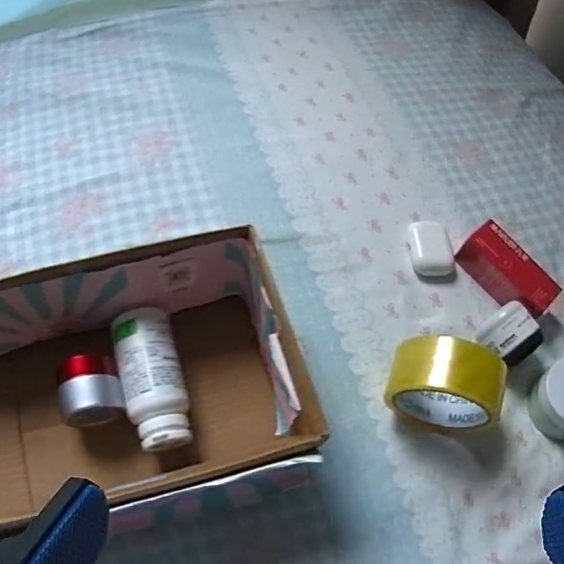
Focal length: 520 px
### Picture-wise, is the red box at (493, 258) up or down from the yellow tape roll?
up

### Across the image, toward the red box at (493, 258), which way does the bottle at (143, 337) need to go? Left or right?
right

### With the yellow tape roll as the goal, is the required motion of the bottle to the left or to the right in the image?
right

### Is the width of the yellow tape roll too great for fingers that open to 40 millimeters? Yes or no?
yes

